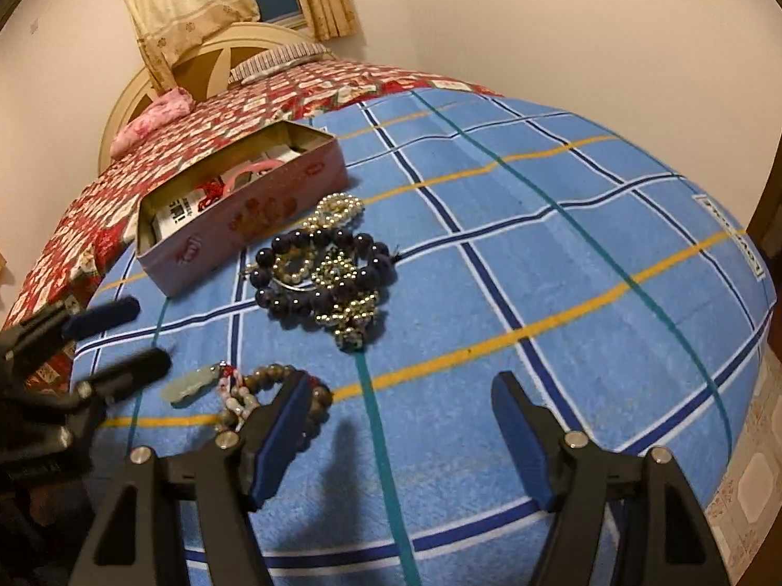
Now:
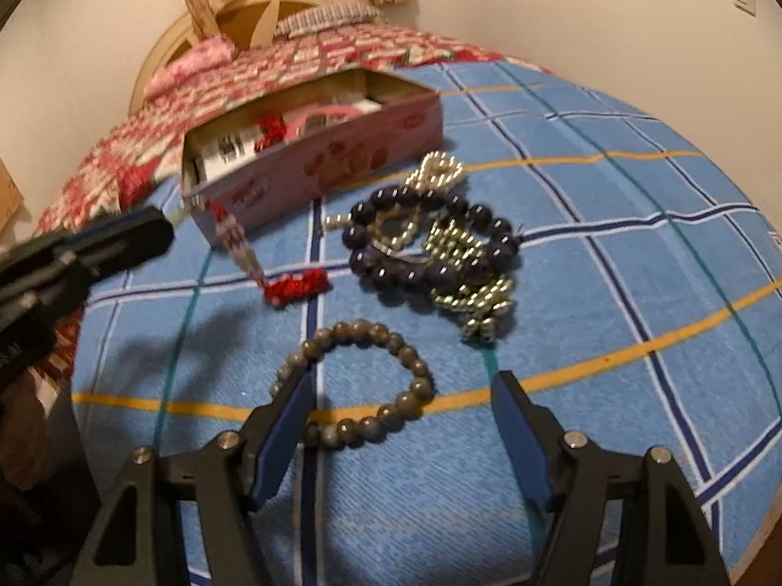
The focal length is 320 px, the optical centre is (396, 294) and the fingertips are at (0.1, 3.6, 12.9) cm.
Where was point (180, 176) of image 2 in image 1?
[137, 241]
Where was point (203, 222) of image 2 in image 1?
[157, 278]
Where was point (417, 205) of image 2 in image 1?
[310, 244]
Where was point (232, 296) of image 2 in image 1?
[181, 335]
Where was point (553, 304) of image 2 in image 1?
[422, 308]
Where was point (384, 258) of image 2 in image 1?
[285, 291]
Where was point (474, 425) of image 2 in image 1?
[344, 414]
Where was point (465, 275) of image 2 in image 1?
[336, 296]
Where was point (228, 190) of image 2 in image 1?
[171, 251]
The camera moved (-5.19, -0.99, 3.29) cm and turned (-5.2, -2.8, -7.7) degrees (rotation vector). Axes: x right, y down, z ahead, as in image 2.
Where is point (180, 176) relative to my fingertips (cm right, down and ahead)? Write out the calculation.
Same point in image 1: (137, 241)
Lens distortion: too large to triangulate
Depth by eye ≈ 17.2 cm
Right of the camera ≈ -14.8 cm
Down from the camera ≈ -8.1 cm
From the fingertips = (right, down, depth) - fingertips = (-14.8, -8.1, 17.2) - (0.1, 3.6, 12.9) = (-14.9, -11.7, 4.3) cm
Between the fingers? no
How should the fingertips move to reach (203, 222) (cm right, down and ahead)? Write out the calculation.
Same point in image 1: (157, 278)
Lens distortion: too large to triangulate
Depth by eye ≈ 17.2 cm
Right of the camera ≈ -12.2 cm
Down from the camera ≈ -4.6 cm
From the fingertips = (right, down, depth) - fingertips = (-12.2, -4.6, 17.2) - (0.1, 3.6, 12.9) = (-12.3, -8.2, 4.3) cm
Between the fingers? no
